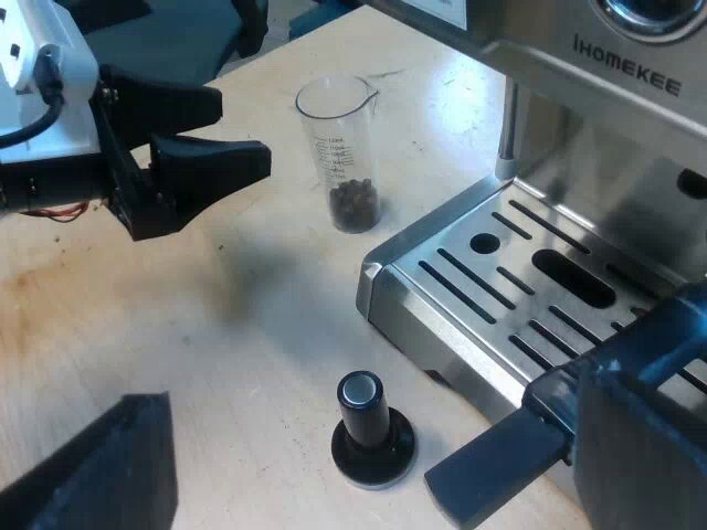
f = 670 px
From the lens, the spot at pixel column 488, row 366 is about 374 mm away.
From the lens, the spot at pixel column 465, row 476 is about 226 mm away.
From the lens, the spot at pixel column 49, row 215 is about 563 mm away.
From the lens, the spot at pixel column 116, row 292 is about 524 mm away.
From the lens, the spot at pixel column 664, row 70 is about 186 mm away.
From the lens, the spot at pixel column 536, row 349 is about 374 mm away.
